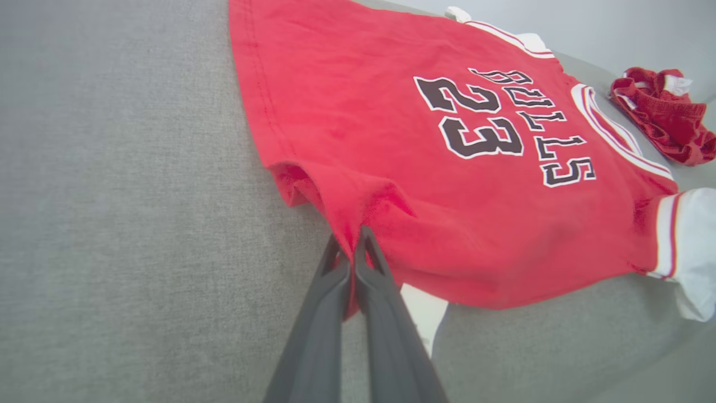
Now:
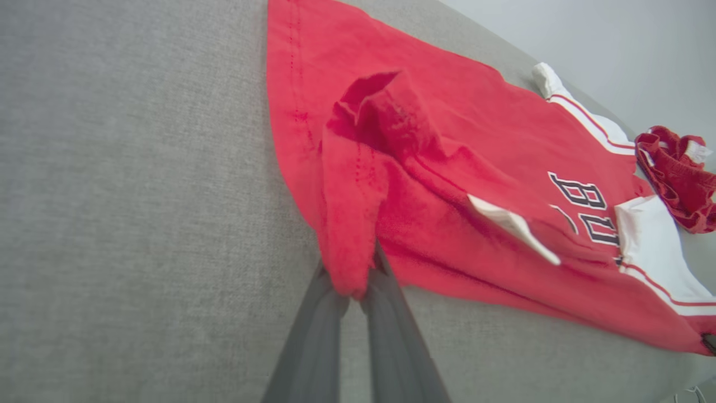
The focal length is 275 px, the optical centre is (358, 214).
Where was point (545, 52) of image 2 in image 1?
[508, 20]
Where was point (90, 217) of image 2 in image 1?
[98, 280]
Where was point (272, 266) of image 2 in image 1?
[256, 289]
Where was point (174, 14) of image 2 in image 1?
[136, 91]
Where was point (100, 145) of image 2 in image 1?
[95, 219]
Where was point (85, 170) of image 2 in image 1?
[87, 243]
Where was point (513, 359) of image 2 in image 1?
[504, 328]
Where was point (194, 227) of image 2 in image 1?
[183, 270]
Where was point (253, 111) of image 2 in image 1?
[217, 158]
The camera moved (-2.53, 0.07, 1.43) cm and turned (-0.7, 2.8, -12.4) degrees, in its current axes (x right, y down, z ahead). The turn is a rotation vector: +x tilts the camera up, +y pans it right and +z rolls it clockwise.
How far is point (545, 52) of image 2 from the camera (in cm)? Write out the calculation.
Match in image 1: (508, 20)
Lens distortion: small
Without the rotation = (508, 20) rotated by (0.7, -2.8, 12.4) degrees = (529, 55)
Shift in x = 529 - 545 = -16 px
Pixels from centre = 529 - 358 = 171 px
Depth = (focal length × move right - pixels from centre × move ahead) / shift = (275 × (-2.53) - 171 × 1.43) / (-16) = (-695.75 - 244.53) / (-16) = -940.28 / (-16) = 58.8 cm
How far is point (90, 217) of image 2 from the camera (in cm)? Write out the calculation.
Match in image 1: (98, 280)
Lens distortion: too large to triangulate
Depth ≈ 8.9 cm
